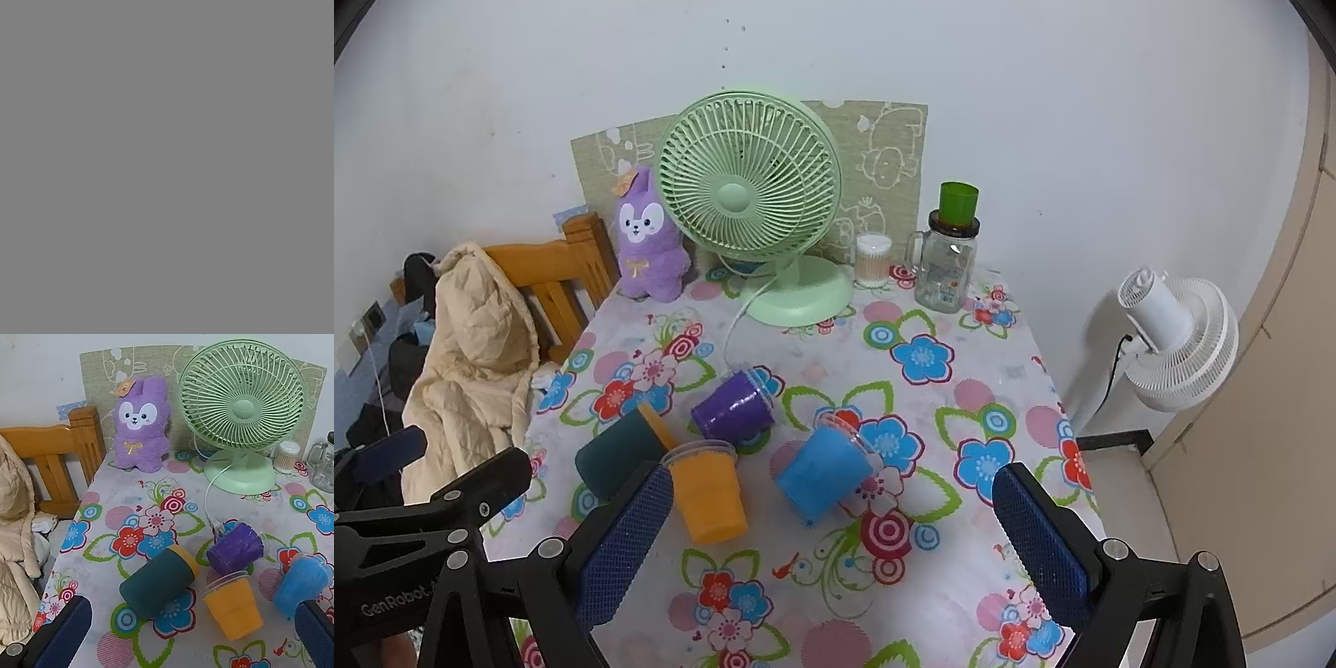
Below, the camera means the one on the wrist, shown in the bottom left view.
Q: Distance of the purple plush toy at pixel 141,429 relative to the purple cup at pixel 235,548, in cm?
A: 33.5 cm
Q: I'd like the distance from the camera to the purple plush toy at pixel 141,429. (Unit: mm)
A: 504 mm
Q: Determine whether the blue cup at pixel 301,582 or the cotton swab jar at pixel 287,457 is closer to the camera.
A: the blue cup
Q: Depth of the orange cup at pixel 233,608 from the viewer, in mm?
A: 300 mm
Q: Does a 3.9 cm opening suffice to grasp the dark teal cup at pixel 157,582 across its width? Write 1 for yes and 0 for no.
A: 0
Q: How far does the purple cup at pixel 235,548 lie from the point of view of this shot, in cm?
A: 36.1 cm
